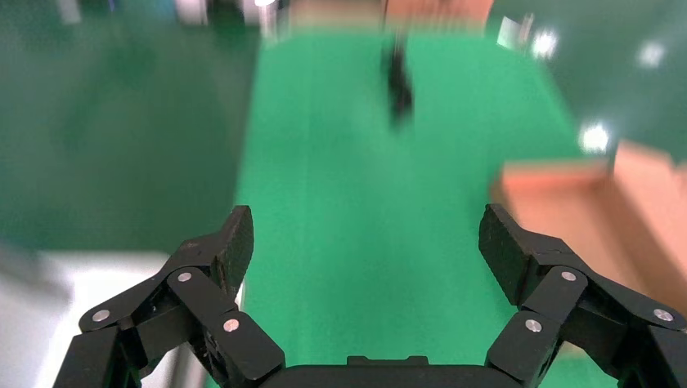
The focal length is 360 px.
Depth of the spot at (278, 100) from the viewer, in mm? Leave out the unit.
563
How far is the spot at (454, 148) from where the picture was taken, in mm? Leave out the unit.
540
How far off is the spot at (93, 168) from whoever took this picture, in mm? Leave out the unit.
475
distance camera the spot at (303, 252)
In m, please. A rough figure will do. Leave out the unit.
0.44
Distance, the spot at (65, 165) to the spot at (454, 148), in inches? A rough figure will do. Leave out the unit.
21
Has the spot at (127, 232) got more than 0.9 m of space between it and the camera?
no
